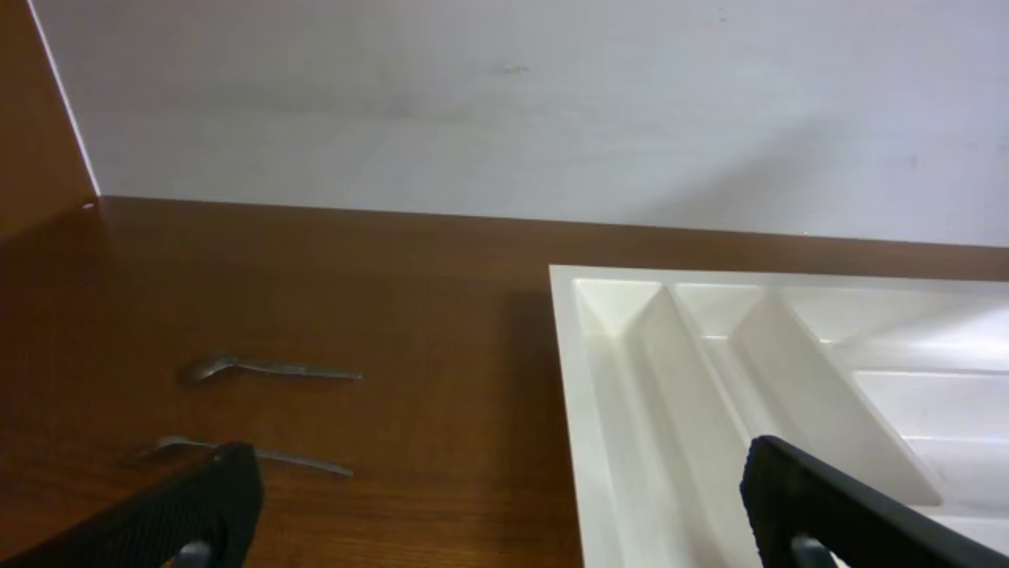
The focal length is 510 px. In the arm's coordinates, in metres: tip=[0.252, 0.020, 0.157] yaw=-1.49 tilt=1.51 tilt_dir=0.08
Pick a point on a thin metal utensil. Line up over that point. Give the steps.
Thin metal utensil: at (174, 440)
Spot straight below the gripper: below the image
Offset right in the image ~ -0.196 m
Offset up in the image ~ 0.156 m
Image right, in the arm's axes = (cos(yaw), sin(yaw)) = (cos(-1.49), sin(-1.49)) = (0.081, -0.997)
Image up, in the arm's axes = (-sin(yaw), cos(yaw)) = (0.997, 0.081)
Move = offset right * image right + offset up * image up = -0.196 * (0.081, -0.997) + 0.156 * (0.997, 0.081) = (0.140, 0.208) m
Goal = tip + move = (0.252, 0.020) + (0.140, 0.208) = (0.392, 0.228) m
Length of the move = sqrt(0.140**2 + 0.208**2) = 0.251 m
Lined up to begin with (within 0.02 m)? 0.251 >= 0.02, so no
